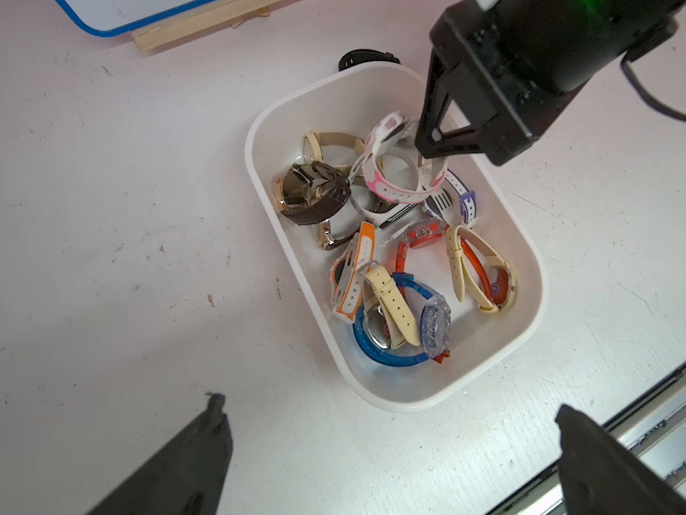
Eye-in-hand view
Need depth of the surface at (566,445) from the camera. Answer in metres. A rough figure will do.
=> around 0.09 m
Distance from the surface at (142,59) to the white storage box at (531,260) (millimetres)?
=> around 422 mm
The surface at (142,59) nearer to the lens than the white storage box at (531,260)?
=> nope
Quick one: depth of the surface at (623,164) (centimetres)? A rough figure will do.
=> around 32 cm
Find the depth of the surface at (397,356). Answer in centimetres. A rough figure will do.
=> around 28 cm
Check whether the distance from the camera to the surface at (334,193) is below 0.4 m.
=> yep
